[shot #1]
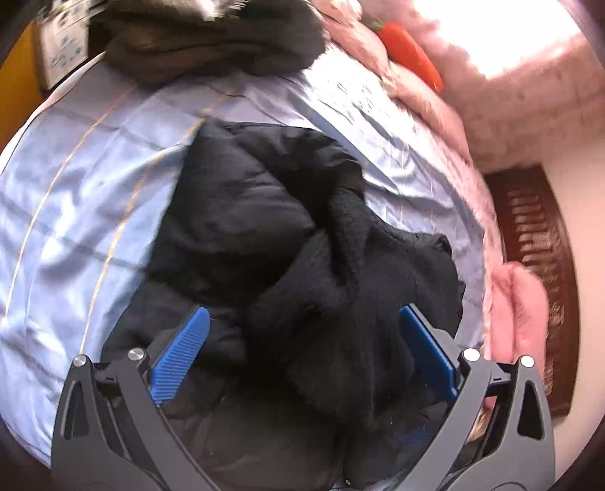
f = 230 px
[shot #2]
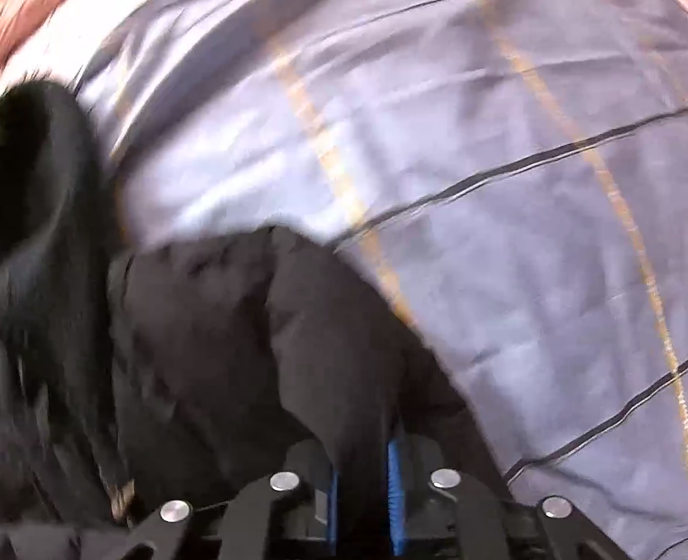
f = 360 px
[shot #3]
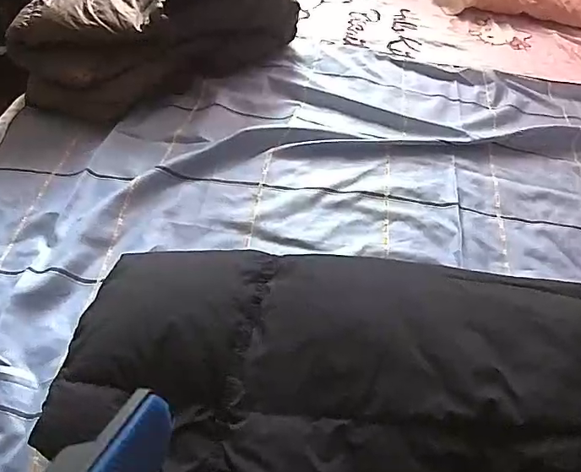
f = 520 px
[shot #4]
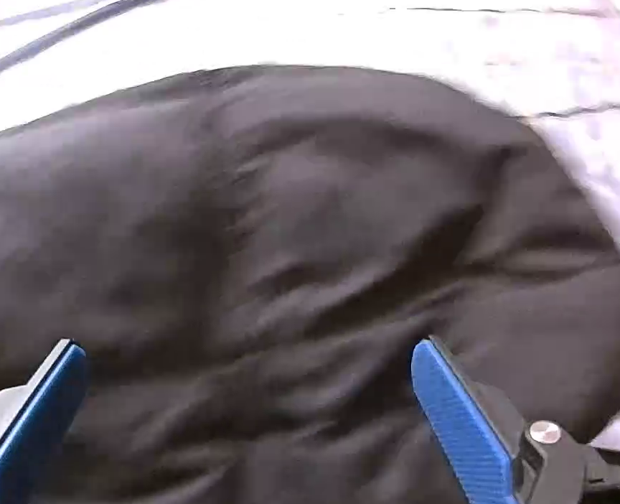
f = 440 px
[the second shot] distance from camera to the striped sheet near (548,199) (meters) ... 0.188
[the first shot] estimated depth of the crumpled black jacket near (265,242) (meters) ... 0.224
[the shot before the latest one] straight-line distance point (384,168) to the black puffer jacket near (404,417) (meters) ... 0.452
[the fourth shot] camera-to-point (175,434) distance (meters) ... 0.131
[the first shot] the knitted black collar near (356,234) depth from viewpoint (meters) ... 0.228
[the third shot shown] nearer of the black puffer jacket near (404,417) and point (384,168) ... black puffer jacket near (404,417)
